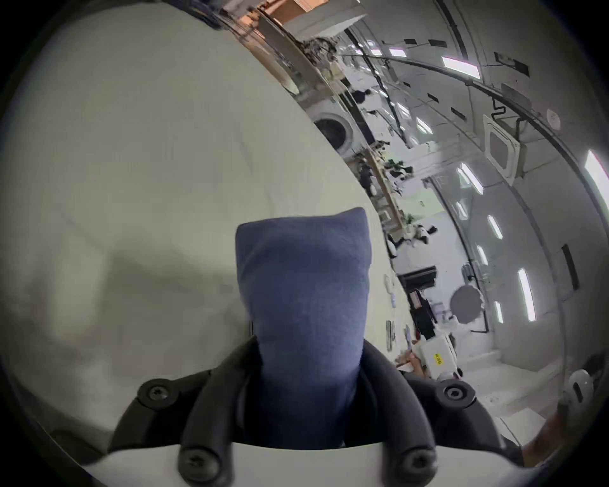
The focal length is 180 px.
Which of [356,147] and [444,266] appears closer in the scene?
[356,147]

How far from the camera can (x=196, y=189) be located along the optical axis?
0.211 metres

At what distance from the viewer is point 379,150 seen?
6.013 meters

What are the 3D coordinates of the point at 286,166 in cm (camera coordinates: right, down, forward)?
(-4.6, -19.8, 43.4)

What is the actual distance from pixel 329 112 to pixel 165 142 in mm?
1449

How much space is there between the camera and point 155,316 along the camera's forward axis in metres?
0.134

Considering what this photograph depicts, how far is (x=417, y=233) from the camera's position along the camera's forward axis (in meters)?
3.713

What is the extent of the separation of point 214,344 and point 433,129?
9.186m

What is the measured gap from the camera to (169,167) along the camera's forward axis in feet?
0.582

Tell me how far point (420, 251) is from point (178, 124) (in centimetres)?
577.7

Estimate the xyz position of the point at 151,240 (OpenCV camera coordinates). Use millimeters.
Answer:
(-165, -4, 148)

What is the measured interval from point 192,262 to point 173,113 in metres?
0.235

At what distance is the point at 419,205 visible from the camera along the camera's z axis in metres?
4.826

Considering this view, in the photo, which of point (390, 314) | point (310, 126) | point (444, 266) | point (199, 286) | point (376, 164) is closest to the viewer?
point (199, 286)

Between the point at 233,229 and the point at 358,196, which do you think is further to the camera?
the point at 358,196

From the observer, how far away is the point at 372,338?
611 mm

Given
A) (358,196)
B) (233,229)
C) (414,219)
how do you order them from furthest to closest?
(414,219) → (358,196) → (233,229)

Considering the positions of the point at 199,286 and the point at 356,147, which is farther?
the point at 356,147

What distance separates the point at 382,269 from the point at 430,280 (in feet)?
22.330

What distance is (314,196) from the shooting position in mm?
527

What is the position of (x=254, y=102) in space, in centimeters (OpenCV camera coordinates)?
(-14.0, -39.4, 39.1)

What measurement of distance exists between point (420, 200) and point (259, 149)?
6028mm

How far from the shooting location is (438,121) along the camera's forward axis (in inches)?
202.83
